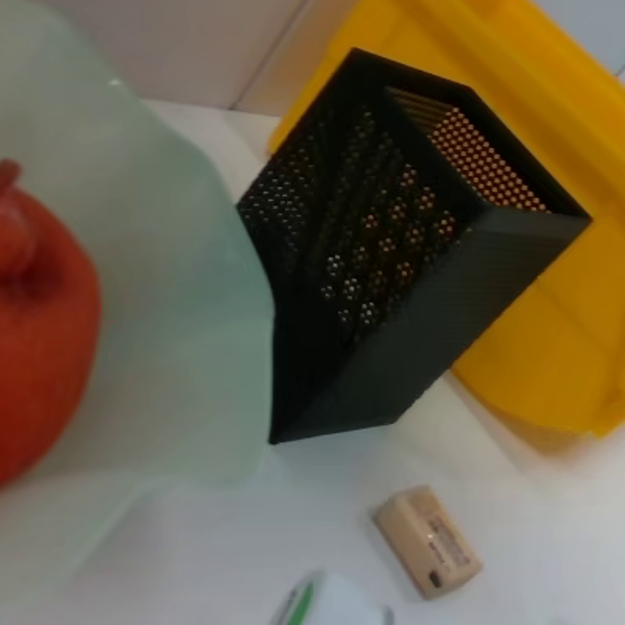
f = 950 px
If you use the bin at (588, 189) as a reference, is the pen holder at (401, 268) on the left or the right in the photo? Left.
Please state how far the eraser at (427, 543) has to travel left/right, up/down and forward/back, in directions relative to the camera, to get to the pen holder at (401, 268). 1.0 cm to the left / 8.6 cm up / 2.0 cm back.
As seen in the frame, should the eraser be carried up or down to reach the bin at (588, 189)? Up.
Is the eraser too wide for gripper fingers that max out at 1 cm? Yes.
